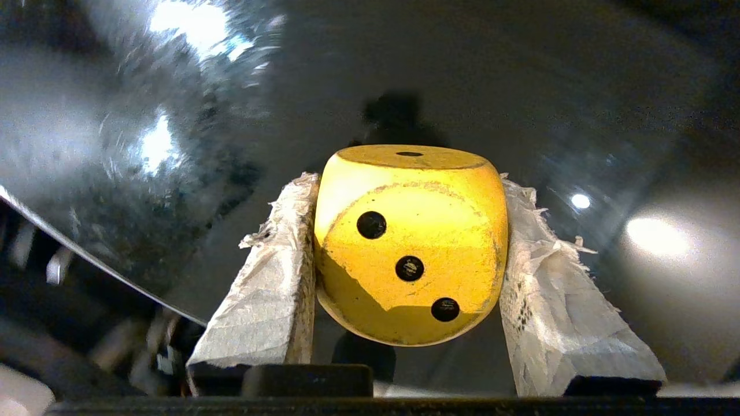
Relative to the camera, the point at (615, 33) sits at a depth of 19.9 centimeters.
From the viewpoint of this photo, the point at (358, 63) is 20.8 centimeters away.
Looking through the camera, the point at (629, 169) is about 21.7 centimeters away.
The camera sees the point at (348, 36) at a depth of 20.5 centimeters.
The point at (629, 169) and the point at (358, 63) are 16.9 centimeters apart.
